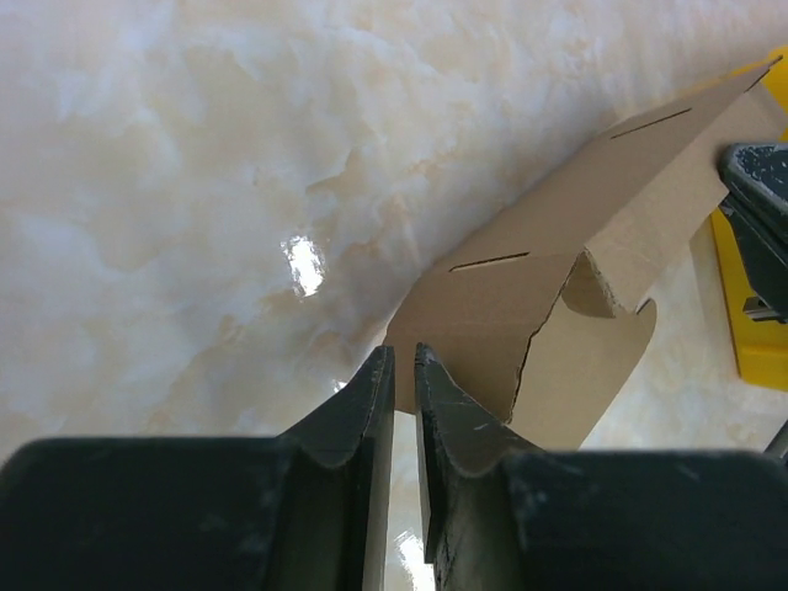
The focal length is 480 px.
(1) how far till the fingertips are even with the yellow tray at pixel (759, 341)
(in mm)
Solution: 119
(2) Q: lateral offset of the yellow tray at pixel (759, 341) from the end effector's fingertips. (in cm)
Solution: 25.9 right
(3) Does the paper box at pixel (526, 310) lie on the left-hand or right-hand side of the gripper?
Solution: right
